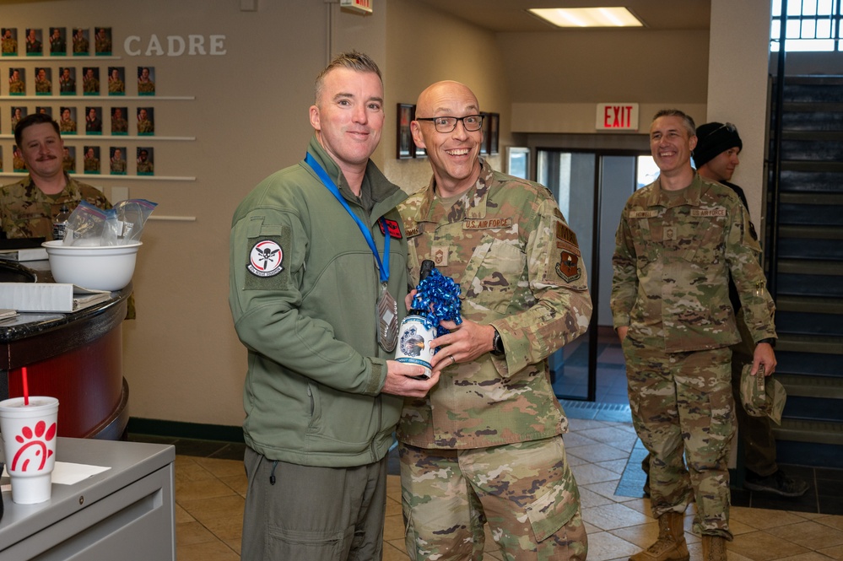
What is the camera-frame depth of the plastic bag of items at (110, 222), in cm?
309.8
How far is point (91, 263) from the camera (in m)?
2.99
